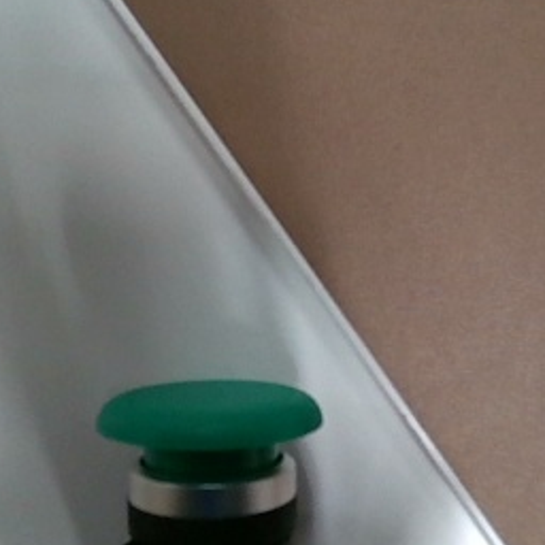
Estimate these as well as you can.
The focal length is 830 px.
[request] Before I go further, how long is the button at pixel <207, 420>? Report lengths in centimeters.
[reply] It comes to about 3.5 centimeters.
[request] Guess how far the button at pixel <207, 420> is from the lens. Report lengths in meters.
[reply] About 0.132 meters.
